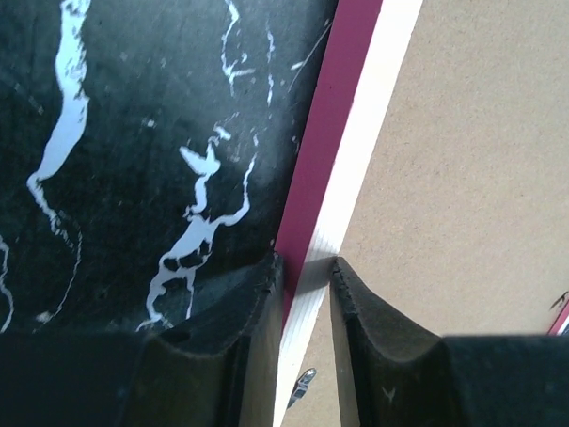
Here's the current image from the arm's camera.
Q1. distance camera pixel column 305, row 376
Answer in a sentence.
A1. Looking through the camera, pixel column 305, row 376 is about 201 mm away.

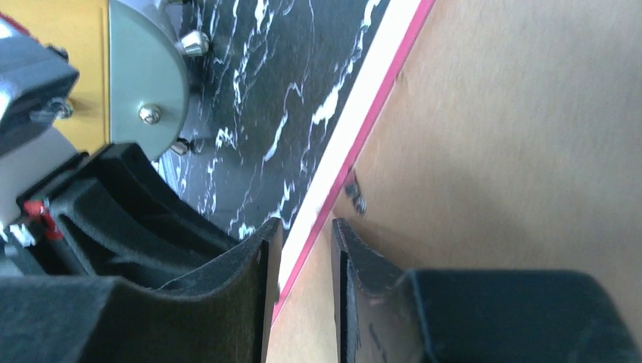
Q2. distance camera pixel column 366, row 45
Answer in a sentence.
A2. Looking through the camera, pixel column 366, row 45 is about 156 mm away.

